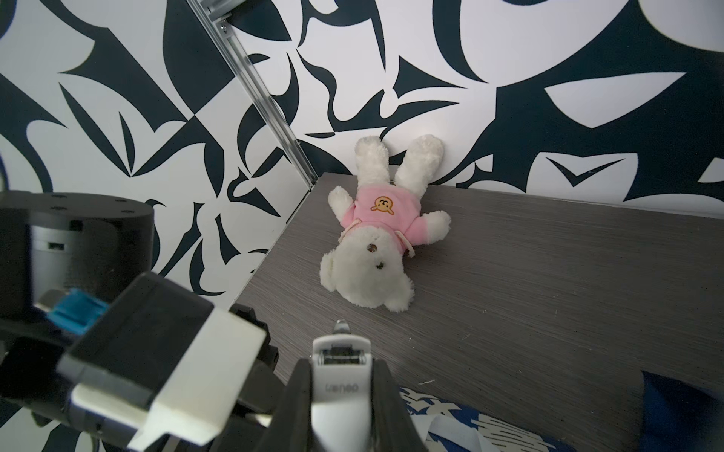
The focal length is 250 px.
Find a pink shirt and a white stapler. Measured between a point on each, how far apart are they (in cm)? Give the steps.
Pink shirt: pixel (386, 217), depth ≈ 42.3 cm
White stapler: pixel (341, 387), depth ≈ 7.6 cm
Difference in the image plane ≈ 8.9 cm
Depth difference = 42.3 - 7.6 = 34.7 cm
Total distance = √(difference in the image plane² + depth difference²) = √(8.9² + 34.7²) = 35.8 cm
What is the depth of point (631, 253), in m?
0.334
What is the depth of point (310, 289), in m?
0.512
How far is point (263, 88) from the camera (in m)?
0.596
